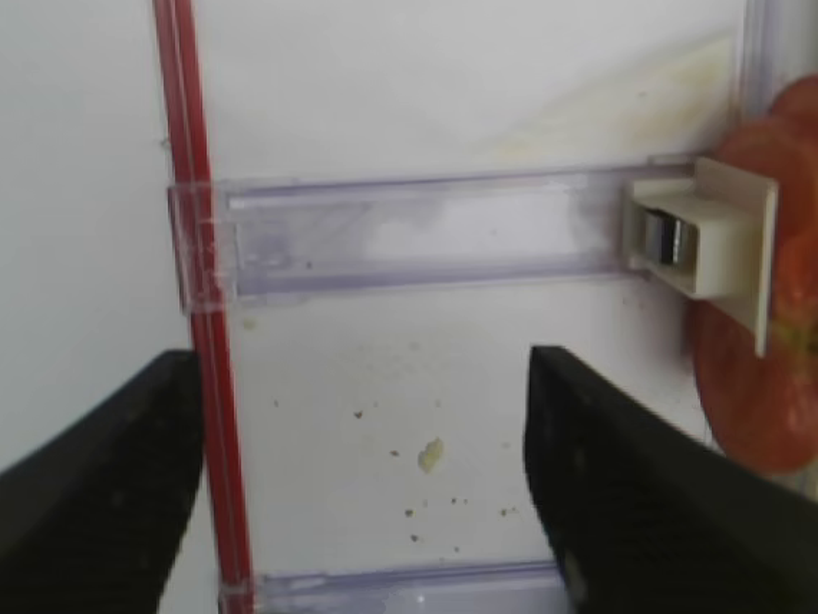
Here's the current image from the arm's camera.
fingertips to the tomato slice at (758, 402), forward component along the gripper's axis only in millimetres? Use a full sentence.
=> Along the gripper's pointing direction, the tomato slice at (758, 402) lies ahead of the fingertips by 51 millimetres.
how far should the hand go to the side and up or down to be in front of the tomato slice at (758, 402)
Answer in millimetres. Use a full sentence.
=> The end effector points straight at the tomato slice at (758, 402) after shifting 102 millimetres to the right and 36 millimetres down.
